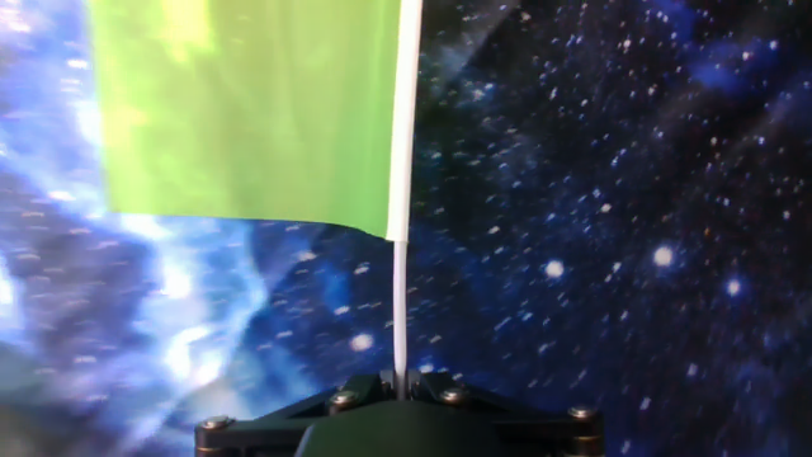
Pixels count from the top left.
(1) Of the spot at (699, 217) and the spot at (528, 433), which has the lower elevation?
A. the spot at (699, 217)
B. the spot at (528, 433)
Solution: A.
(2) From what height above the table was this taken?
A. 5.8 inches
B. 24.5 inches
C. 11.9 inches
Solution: C.
